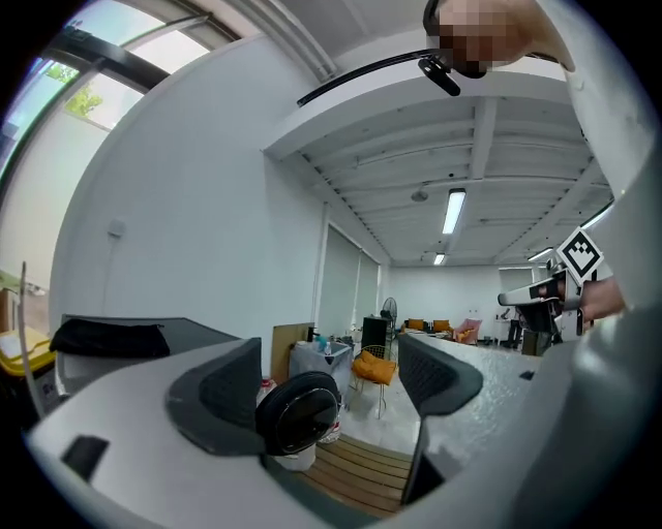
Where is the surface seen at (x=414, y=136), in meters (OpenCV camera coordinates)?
(0.818, -1.271, 1.238)

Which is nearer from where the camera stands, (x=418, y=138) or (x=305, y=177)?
(x=418, y=138)

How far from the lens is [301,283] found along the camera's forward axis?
1800 mm

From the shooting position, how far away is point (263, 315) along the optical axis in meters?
1.327

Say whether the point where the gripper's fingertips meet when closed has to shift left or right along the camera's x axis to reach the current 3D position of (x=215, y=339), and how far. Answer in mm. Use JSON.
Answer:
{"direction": "left", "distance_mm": 452}

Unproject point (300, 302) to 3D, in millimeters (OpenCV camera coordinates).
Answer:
(-387, 477, 1768)

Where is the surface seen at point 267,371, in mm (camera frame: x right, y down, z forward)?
(-646, 1076, 1274)

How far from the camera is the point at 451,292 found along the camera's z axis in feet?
14.901

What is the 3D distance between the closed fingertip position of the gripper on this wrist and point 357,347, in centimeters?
324.5

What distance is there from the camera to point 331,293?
8.856ft

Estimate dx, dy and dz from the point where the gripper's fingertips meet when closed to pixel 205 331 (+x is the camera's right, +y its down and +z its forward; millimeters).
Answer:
(-553, 244, 412)

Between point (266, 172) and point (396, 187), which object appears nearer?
point (266, 172)

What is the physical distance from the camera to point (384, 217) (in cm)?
291.0

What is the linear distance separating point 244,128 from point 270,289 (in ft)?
5.237

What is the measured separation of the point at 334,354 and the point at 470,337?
14.770 feet

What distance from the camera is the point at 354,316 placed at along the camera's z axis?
354.6 cm

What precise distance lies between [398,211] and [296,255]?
78.74 inches

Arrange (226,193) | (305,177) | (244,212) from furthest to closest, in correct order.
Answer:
1. (305,177)
2. (244,212)
3. (226,193)

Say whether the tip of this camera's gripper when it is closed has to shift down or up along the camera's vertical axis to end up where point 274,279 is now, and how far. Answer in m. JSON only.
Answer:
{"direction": "down", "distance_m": 0.124}

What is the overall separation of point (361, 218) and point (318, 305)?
1.978 metres

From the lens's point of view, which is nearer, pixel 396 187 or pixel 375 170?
pixel 375 170

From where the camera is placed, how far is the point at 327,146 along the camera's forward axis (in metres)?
1.539

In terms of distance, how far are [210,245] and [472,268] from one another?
655.3cm

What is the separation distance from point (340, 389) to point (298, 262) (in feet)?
4.821

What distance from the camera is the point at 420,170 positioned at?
164.3cm

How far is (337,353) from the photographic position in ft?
4.539

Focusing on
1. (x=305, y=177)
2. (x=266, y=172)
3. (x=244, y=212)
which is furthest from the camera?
(x=305, y=177)
